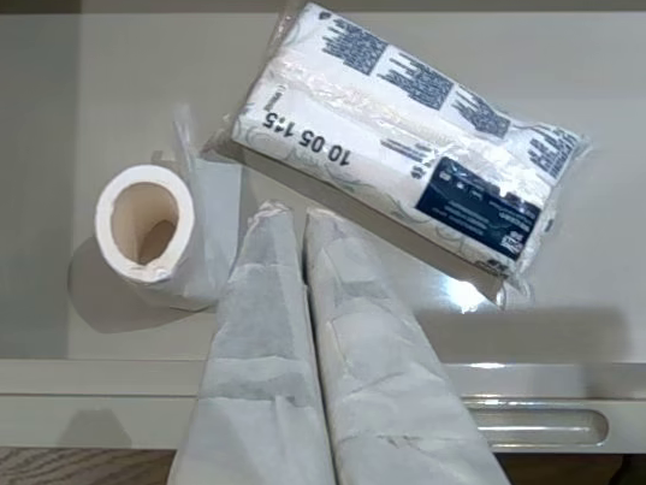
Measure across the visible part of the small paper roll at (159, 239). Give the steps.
Actual span ~ 4.9 cm
Edge pixels: (104, 256), (197, 228)
Span in pixels = sqrt((197 - 104)**2 + (256 - 228)**2) = 97 px
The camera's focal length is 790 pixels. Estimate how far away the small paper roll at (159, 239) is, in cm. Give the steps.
Distance = focal length * actual span / span in pixels = 790 * 4.9 / 97 = 39.9 cm
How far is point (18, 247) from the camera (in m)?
0.503
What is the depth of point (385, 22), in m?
0.523
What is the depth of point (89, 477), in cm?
87.0
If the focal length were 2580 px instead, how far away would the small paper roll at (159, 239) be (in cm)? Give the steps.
Distance = focal length * actual span / span in pixels = 2580 * 4.9 / 97 = 130.3 cm
